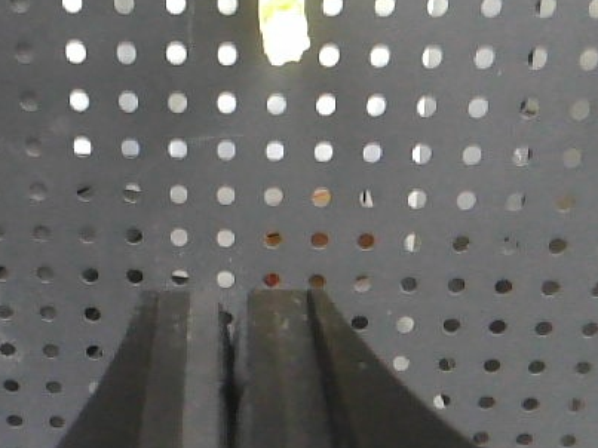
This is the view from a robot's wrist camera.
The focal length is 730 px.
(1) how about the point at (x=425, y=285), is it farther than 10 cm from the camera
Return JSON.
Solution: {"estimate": true}
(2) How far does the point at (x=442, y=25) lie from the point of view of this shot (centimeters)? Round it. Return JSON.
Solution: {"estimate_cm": 23}
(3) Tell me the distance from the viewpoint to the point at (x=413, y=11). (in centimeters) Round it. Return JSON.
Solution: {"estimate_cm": 22}
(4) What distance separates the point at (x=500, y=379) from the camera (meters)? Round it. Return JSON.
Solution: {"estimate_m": 0.28}
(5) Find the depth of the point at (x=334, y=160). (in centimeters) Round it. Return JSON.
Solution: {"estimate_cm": 24}
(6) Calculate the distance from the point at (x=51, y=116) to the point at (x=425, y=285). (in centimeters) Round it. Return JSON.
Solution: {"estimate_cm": 14}
